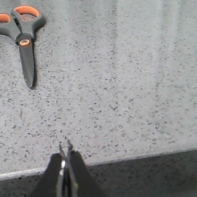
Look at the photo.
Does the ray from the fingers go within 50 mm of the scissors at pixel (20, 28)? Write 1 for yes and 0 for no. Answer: 0
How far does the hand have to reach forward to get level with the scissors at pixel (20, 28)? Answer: 24 cm.
